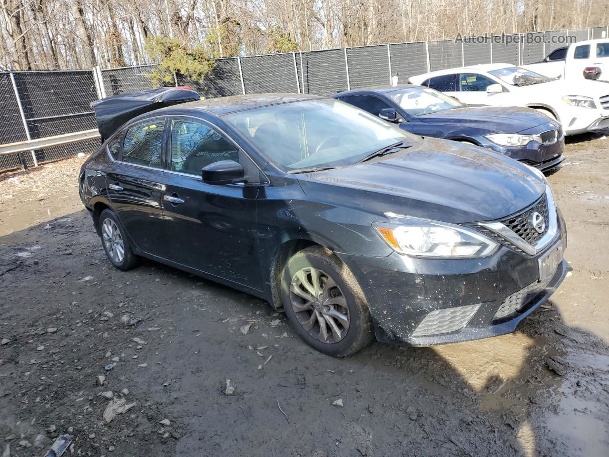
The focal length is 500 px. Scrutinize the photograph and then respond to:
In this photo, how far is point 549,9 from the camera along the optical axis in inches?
1683

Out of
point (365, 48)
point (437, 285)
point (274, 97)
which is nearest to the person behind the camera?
point (437, 285)

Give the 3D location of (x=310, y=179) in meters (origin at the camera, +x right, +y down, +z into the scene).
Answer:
(0.04, -0.33, 3.37)

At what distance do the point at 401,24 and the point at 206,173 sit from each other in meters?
29.5

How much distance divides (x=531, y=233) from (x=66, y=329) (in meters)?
3.74

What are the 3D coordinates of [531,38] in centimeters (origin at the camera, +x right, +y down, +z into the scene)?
(1268, -1063, 2812)

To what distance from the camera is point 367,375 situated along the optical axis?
3156 millimetres

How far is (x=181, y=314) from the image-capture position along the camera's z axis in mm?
4328

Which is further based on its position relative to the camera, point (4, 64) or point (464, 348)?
point (4, 64)

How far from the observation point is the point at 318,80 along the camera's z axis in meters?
18.3

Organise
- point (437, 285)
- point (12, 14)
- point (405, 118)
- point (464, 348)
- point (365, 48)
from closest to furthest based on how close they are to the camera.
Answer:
point (437, 285) < point (464, 348) < point (405, 118) < point (12, 14) < point (365, 48)

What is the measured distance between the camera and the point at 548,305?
3691 millimetres

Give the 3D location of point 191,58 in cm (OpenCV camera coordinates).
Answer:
(-341, -513, 1517)

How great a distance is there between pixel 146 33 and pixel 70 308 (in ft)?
66.0

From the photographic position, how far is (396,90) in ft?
27.0

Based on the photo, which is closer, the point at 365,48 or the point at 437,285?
the point at 437,285

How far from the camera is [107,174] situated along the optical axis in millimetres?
5184

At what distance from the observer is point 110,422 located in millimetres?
3020

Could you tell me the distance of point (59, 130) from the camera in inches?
527

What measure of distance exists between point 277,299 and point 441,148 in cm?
179

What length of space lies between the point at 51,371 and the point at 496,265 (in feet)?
10.4

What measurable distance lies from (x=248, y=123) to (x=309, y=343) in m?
1.76

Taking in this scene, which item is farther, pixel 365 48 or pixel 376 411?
pixel 365 48
